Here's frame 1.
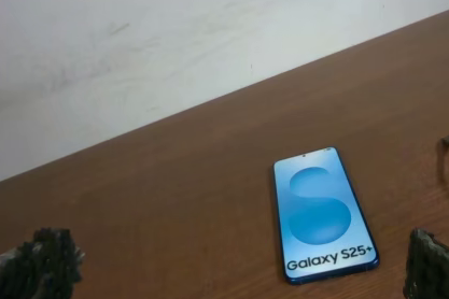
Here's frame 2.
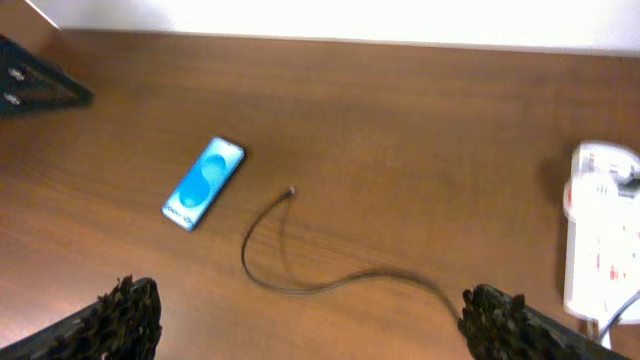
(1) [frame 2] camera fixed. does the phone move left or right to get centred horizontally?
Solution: Right
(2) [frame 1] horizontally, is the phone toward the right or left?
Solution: Right
